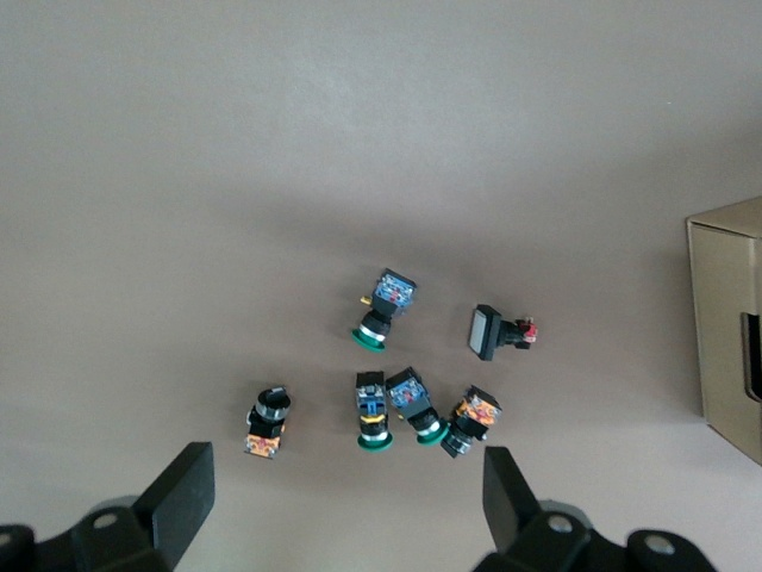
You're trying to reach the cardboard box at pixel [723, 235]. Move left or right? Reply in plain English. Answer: In the photo, the cardboard box at pixel [723, 235] is found to the right of the gripper.
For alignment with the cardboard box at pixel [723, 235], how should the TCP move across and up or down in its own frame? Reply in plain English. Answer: The sideways and vertical offset from the gripper's axis to the cardboard box at pixel [723, 235] is 317 millimeters to the right and 78 millimeters up.
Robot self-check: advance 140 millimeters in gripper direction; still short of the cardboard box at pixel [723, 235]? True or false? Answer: true
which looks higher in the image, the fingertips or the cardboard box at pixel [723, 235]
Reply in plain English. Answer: In the image, the cardboard box at pixel [723, 235] appears higher than the fingertips.
